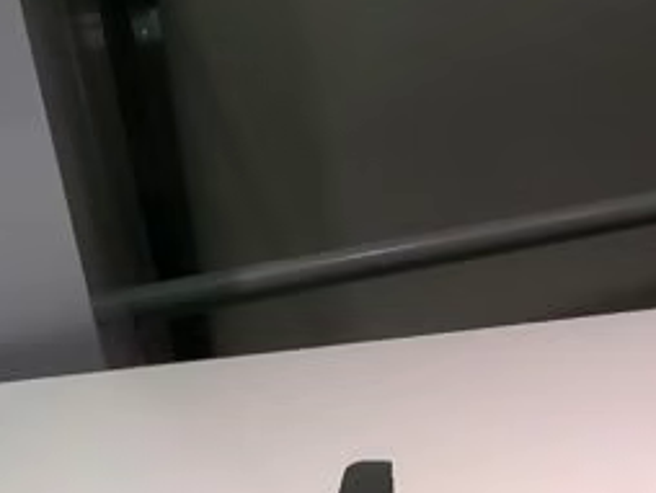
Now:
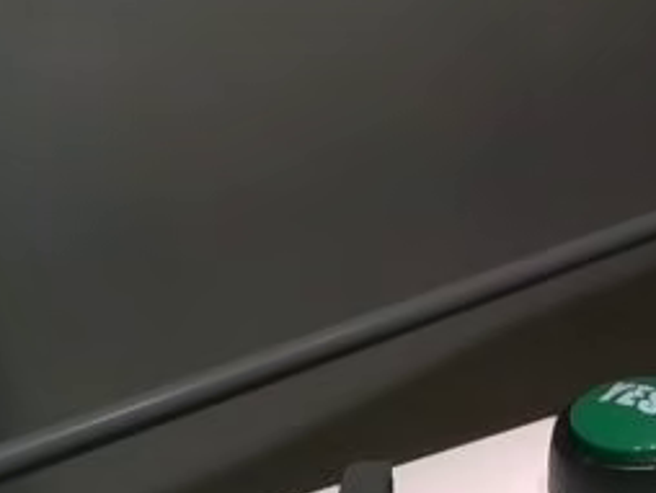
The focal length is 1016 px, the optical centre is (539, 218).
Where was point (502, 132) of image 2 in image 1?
out of view
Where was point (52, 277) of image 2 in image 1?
[387, 109]
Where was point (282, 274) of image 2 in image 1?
[590, 144]
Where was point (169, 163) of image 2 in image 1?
[504, 18]
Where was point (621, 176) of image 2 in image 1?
out of view
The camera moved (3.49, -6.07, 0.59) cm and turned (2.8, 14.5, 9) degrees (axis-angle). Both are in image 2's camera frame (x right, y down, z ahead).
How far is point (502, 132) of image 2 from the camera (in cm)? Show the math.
Match in image 1: out of view, so can't triangulate
Depth ≈ 100.2 cm
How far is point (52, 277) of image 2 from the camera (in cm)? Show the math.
Match in image 1: (387, 109)
Lens distortion: small
Without the rotation = (387, 109) rotated by (-2.8, -14.5, -9) degrees = (97, 201)
Shift in y = 201 - 277 = -76 px
Pixels from centre = 201 - 218 = -17 px
Depth = (focal length × move down - pixels from centre × move ahead) / shift = (1016 × (-6.07) - (-17) × 0.59) / (-76) = (-6167.12 - (-10.03)) / (-76) = -6157.09 / (-76) = 81.0 cm
